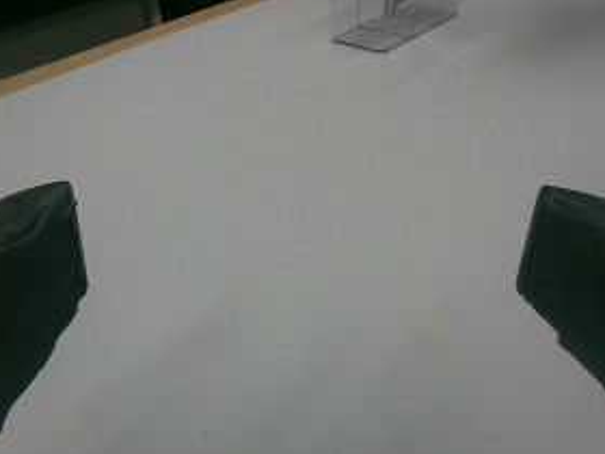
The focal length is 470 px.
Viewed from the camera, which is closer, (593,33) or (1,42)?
(593,33)

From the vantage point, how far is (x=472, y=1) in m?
0.512

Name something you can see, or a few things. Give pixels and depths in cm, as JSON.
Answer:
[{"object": "organizer", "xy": [394, 3], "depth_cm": 38.9}]

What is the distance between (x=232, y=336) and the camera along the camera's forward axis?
18.6 cm

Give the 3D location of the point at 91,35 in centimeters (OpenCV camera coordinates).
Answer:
(-80.8, -73.3, 172.8)

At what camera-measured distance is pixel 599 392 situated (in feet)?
0.545

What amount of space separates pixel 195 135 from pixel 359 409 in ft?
0.709

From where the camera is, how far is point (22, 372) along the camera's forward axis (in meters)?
0.070

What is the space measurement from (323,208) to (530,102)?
18.3cm

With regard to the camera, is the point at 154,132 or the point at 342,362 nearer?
the point at 342,362

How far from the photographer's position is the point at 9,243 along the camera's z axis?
0.067m

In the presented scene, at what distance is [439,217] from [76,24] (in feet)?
6.074

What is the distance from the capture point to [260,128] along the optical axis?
316 millimetres

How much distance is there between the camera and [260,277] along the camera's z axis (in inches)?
8.25

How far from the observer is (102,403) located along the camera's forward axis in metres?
0.164

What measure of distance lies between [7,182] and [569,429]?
30.7cm

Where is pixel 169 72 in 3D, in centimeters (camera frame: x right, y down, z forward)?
(-11.6, -13.4, 39.9)

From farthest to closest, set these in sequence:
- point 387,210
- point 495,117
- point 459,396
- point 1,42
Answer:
point 1,42, point 495,117, point 387,210, point 459,396
